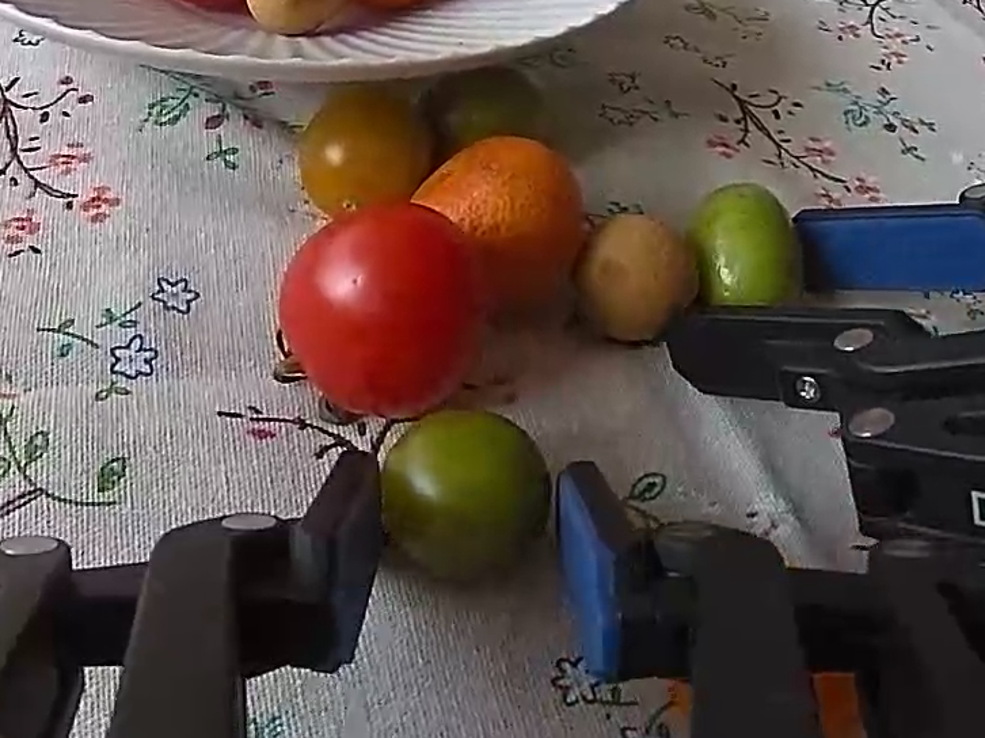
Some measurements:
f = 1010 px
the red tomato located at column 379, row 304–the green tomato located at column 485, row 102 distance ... 3.1 inches
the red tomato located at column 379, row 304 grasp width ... 1.3 inches
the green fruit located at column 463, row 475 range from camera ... 5.7 inches
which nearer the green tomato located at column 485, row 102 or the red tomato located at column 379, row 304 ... the red tomato
